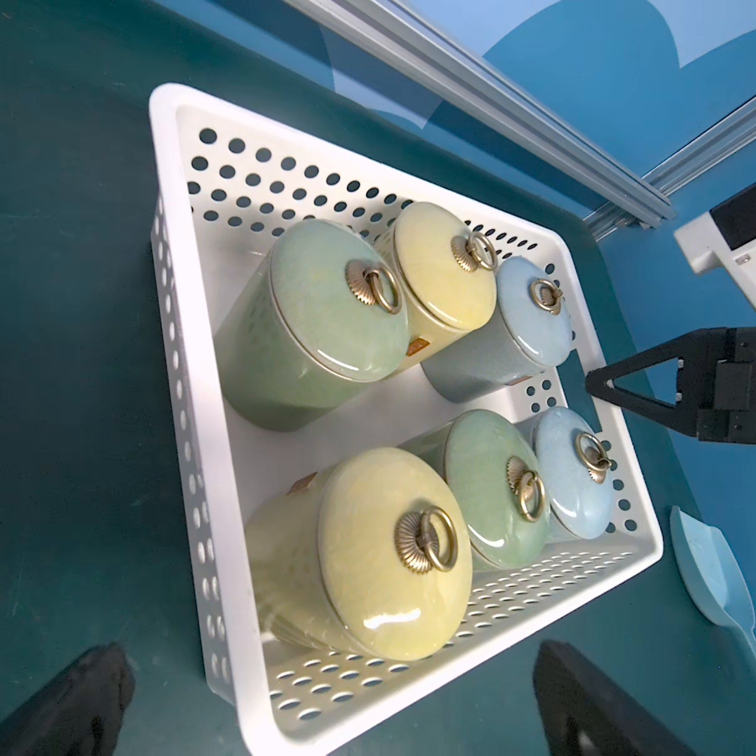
What's the remaining forward stroke to the tea canister near [361, 555]? In cm, please. Roughly is fine. Digits only.

5

How should I move — left/right, up/down — so the gripper aims at the white perforated basket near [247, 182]? In cm, please. Roughly is fine. Digits only. Count right and down as positive.

(-5, -9)

What depth would a depth sensor at the camera report for the white perforated basket? In cm, please. Roughly is fine. Digits only.

23

